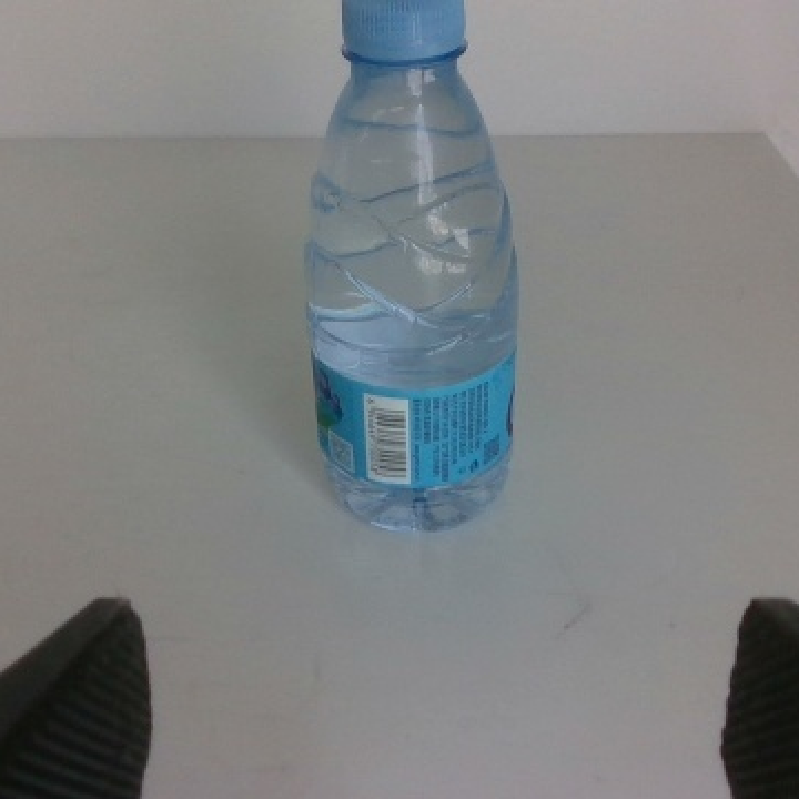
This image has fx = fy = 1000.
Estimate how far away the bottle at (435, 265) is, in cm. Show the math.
Physical span ≈ 6.1 cm
Opposite edges: (307, 265), (516, 265)
Apparent span = 516 − 307 = 209 px
Depth = focal length × physical span / apparent span = 1000 × 6.1 / 209 = 29.2 cm
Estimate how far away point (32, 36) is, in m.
0.587
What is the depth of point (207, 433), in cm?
37.8
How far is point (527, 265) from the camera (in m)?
0.484
